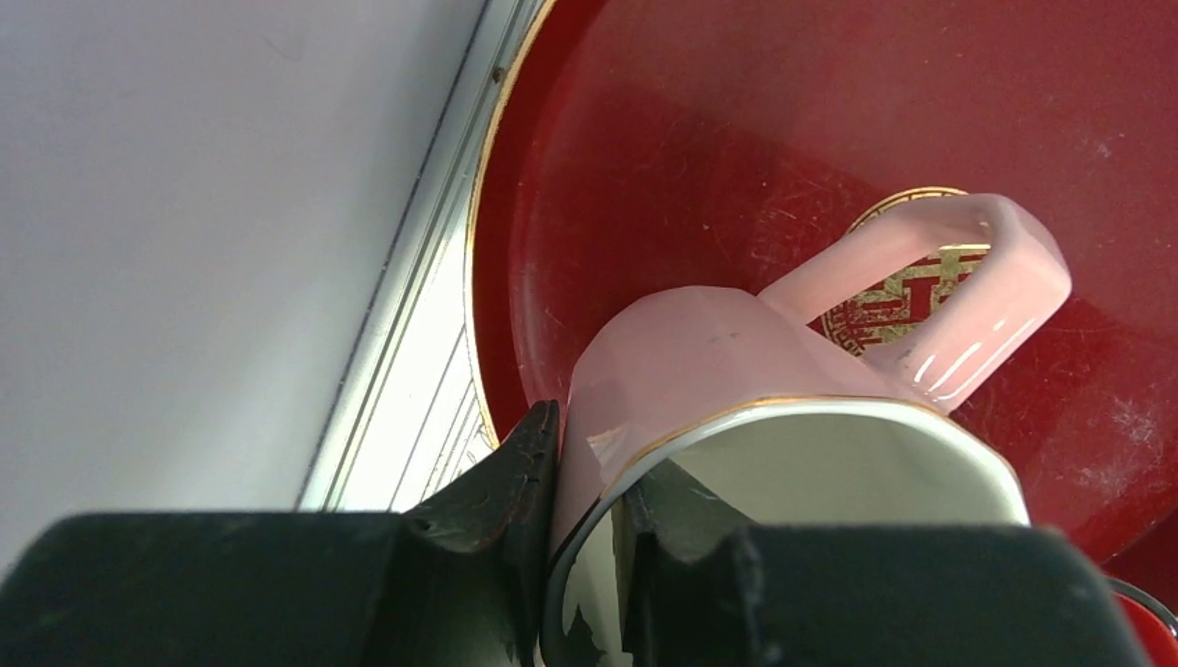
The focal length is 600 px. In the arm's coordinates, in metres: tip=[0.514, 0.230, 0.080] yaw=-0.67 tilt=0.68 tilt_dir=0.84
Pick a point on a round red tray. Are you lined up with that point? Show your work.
Round red tray: pixel (778, 125)
Where the gripper would land if it went straight down: (576, 362)
Error right in the picture ≈ 0.064 m
Error up in the picture ≈ 0.079 m
Picture right, in the arm's axes = (cos(yaw), sin(yaw)) = (cos(-0.67), sin(-0.67)) = (0.784, -0.621)
Picture up, in the arm's axes = (-sin(yaw), cos(yaw)) = (0.621, 0.784)
Move = error right · picture right + error up · picture up = 0.064 · (0.784, -0.621) + 0.079 · (0.621, 0.784) = (0.099, 0.022) m
New position = tip + move = (0.514, 0.230) + (0.099, 0.022) = (0.613, 0.252) m
Length of the move = √(0.099² + 0.022²) = 0.101 m
Lined up (within 0.02 m)? 0.101 ≥ 0.02, so no
